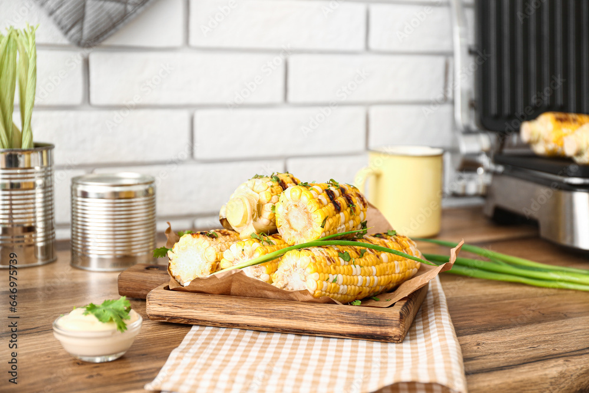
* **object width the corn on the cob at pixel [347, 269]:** 5.2 centimetres.
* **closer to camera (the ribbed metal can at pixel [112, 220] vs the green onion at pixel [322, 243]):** The green onion.
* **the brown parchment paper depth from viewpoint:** 77.8 centimetres.
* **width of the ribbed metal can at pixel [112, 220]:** 9.8 centimetres.
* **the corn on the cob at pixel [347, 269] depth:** 78.0 centimetres.
